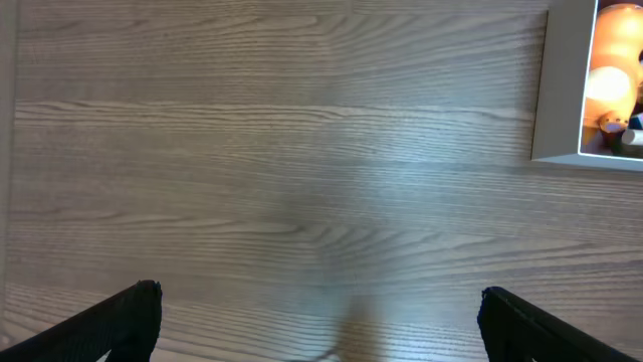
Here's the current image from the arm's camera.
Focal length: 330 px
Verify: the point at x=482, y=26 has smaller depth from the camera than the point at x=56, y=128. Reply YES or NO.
YES
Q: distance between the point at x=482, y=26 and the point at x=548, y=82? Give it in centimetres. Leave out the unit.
10.7
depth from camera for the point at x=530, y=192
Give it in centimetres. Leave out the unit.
40.6
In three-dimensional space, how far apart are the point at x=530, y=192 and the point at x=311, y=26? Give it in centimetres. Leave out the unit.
35.8
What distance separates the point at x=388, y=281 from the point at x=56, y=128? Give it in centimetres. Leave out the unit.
53.8
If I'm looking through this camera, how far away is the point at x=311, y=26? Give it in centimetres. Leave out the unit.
44.3
